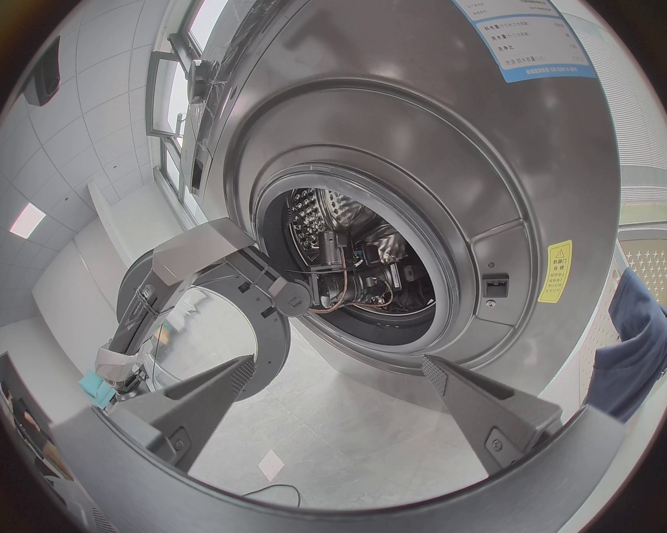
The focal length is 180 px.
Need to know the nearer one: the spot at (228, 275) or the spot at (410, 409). The spot at (228, 275) is closer.
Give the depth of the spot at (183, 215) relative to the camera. Close to 277.4 cm.
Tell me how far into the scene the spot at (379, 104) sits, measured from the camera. Approximately 8.6 cm.
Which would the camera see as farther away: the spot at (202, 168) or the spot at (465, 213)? My answer is the spot at (202, 168).
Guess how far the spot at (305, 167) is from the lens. It's roughly 15.0 cm from the lens.
